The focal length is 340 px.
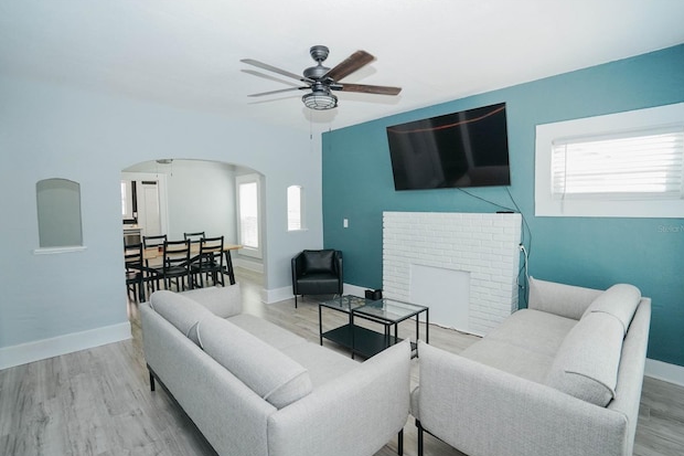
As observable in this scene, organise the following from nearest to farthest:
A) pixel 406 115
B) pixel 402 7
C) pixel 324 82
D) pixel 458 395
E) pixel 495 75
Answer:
pixel 458 395
pixel 402 7
pixel 324 82
pixel 495 75
pixel 406 115

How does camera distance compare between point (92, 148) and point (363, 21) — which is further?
point (92, 148)

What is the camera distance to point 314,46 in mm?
2443

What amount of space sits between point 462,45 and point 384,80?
0.85 meters

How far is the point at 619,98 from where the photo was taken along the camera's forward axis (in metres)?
2.87

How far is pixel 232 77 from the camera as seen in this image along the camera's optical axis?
3.14 m

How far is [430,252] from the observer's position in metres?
4.14

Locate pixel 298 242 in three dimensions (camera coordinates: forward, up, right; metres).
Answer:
(5.51, -0.23, -0.71)

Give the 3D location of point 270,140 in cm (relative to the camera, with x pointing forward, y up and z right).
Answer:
(506, 131, -107)

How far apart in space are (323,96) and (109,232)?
2933mm

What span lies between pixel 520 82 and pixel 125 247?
4.94m

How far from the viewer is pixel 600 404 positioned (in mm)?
1334

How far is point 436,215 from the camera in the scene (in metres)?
4.06

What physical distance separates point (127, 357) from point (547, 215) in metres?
4.41

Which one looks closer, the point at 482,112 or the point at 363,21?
the point at 363,21

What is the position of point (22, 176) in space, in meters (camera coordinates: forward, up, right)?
(3.18, 0.49, -3.00)

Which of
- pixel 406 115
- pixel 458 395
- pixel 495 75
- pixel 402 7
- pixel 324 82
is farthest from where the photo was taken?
pixel 406 115

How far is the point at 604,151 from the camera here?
3009mm

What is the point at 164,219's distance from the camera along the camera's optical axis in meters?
7.24

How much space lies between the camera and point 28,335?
3265 mm

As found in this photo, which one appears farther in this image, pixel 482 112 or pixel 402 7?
pixel 482 112

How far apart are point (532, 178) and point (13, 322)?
17.2ft

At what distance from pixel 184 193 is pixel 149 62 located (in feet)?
16.8
